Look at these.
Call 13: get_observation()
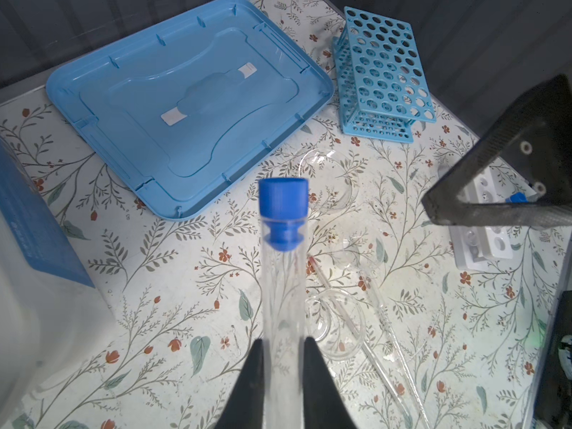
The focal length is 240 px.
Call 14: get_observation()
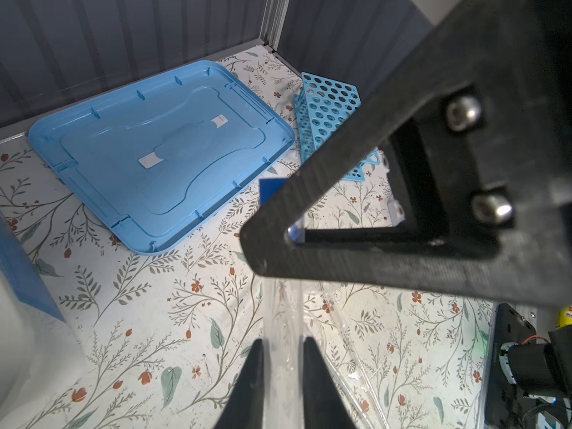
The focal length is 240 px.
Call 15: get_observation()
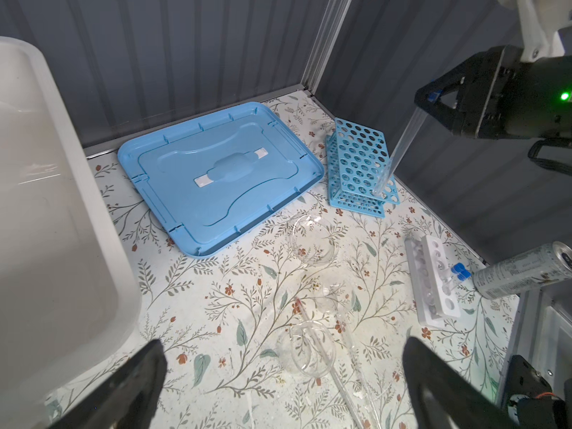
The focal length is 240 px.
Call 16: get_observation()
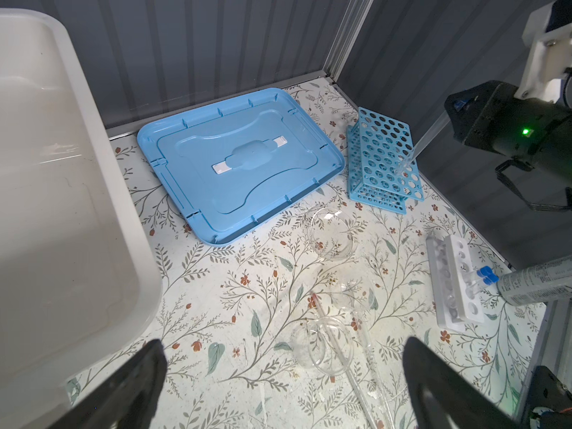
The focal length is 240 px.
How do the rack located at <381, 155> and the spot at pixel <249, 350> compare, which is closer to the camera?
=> The spot at pixel <249, 350>
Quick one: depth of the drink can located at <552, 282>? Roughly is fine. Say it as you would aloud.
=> Four hundred six millimetres
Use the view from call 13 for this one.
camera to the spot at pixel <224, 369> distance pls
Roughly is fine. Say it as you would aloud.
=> Two hundred forty-seven millimetres
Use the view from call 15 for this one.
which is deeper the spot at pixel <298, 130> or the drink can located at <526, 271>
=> The spot at pixel <298, 130>
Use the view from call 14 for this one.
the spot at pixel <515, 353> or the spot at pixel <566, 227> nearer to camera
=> The spot at pixel <566, 227>
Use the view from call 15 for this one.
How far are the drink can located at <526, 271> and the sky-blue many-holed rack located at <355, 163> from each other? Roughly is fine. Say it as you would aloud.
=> Three hundred forty-two millimetres
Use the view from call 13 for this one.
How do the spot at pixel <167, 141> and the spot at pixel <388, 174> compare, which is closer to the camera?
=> The spot at pixel <167, 141>
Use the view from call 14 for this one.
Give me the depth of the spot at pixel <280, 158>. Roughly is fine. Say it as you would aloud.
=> Four hundred thirty-six millimetres
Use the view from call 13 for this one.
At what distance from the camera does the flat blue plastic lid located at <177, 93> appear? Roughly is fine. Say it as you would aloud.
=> Three hundred thirty-four millimetres
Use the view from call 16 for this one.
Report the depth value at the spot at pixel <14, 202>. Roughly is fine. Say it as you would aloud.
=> Three hundred seven millimetres
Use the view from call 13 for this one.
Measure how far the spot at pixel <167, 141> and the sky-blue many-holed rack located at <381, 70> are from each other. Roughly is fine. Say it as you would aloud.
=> Three hundred twenty-nine millimetres
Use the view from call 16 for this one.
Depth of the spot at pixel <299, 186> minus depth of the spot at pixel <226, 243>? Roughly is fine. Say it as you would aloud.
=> One hundred three millimetres
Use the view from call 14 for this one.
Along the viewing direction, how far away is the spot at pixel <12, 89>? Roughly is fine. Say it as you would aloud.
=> Three hundred eighteen millimetres
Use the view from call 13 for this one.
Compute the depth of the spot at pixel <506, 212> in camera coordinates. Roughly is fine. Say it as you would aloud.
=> One hundred nineteen millimetres
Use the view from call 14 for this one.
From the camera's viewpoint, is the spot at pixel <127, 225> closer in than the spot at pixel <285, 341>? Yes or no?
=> No
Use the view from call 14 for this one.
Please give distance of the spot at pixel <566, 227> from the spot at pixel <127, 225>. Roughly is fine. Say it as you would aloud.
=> Three hundred sixty-one millimetres
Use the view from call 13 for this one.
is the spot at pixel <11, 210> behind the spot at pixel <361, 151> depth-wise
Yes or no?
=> No
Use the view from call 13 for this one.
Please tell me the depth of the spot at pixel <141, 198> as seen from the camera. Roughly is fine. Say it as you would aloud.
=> Two hundred sixty-six millimetres
